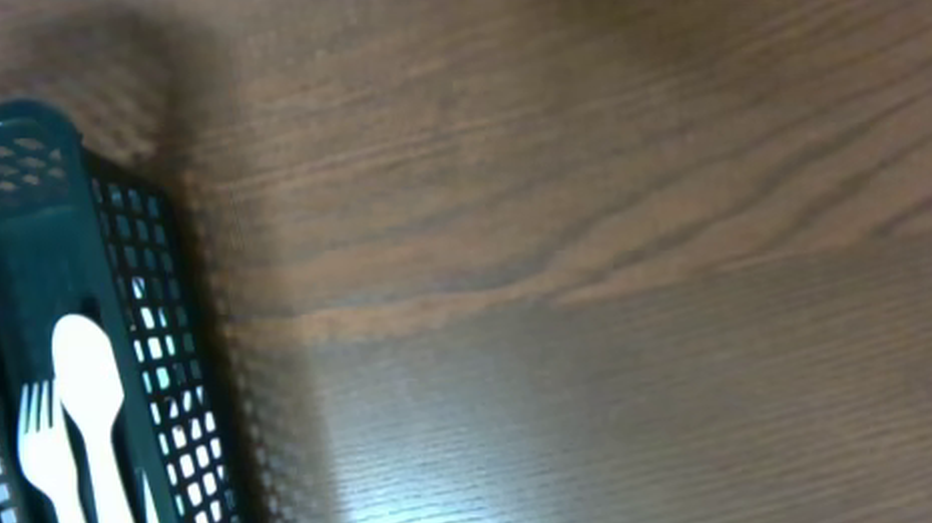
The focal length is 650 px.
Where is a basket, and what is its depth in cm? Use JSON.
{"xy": [7, 233], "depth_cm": 30.7}
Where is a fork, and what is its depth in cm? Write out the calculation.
Pixel: (47, 455)
Opposite edges: (28, 478), (75, 466)
Size in pixels = sqrt((75 - 28)^2 + (478 - 466)^2) = 49 px
Actual size: about 2.4 cm
Distance = focal length * actual size / size in pixels = 650 * 2.4 / 49 = 31.8 cm
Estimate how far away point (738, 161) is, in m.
0.286
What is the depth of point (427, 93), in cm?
29.2
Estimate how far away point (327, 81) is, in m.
0.295
